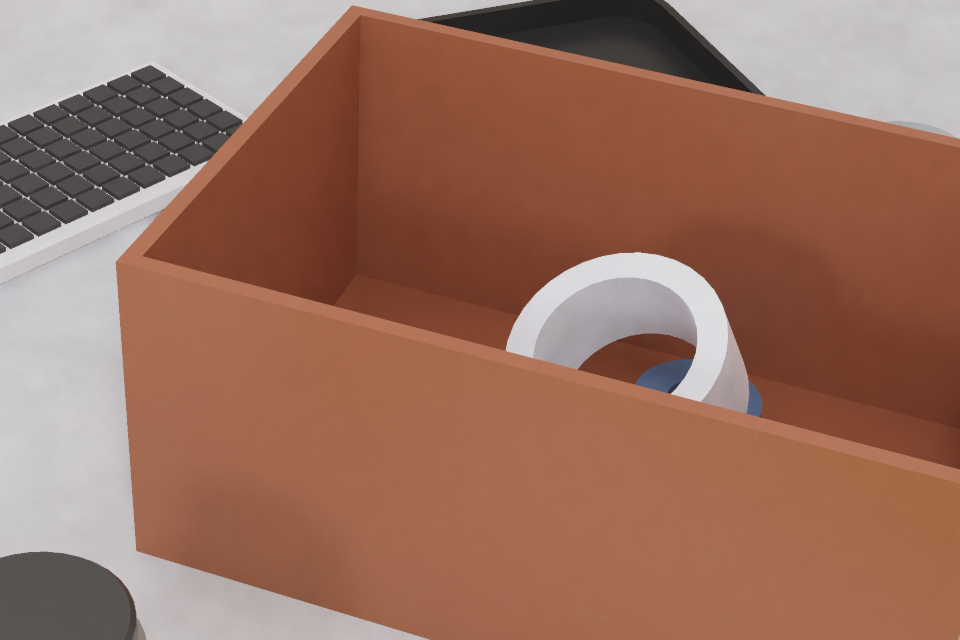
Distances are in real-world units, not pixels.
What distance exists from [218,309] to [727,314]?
32.9 centimetres

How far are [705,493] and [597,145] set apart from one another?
0.922 ft

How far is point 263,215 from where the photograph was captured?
100.1 centimetres

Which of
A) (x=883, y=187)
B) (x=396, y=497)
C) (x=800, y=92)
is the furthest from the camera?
(x=800, y=92)

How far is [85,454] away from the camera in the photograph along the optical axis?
1.028 m

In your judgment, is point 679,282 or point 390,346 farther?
point 679,282

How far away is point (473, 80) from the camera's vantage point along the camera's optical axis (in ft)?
3.480

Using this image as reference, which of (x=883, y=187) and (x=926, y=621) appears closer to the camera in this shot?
(x=926, y=621)

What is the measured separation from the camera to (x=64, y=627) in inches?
29.29

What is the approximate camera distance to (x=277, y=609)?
0.946 meters

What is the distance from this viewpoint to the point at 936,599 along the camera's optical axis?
817 mm

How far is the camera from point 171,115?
126.6cm

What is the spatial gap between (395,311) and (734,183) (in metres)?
0.212

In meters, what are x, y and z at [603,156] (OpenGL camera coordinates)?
(0.065, 0.086, -1.059)

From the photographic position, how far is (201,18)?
1.405m

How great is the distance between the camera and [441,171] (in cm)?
110.0

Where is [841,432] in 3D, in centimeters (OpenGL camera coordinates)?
(19.1, -5.9, -106.8)

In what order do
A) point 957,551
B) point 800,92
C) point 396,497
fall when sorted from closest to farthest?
point 957,551 < point 396,497 < point 800,92

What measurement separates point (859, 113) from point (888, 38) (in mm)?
113

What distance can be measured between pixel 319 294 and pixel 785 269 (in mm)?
254

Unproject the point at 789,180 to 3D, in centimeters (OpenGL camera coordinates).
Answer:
(15.7, 7.1, -102.7)

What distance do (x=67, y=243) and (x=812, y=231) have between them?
0.427m

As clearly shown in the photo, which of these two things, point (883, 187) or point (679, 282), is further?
point (883, 187)
